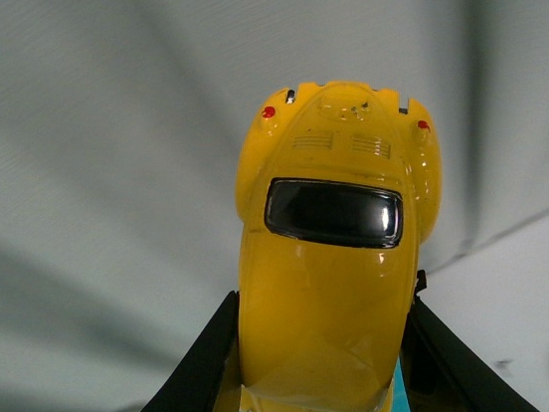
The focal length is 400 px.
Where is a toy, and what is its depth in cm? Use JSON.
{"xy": [339, 170], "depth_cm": 7.9}
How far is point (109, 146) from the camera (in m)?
0.17
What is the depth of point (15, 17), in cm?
13.2
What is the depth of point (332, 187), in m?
0.08
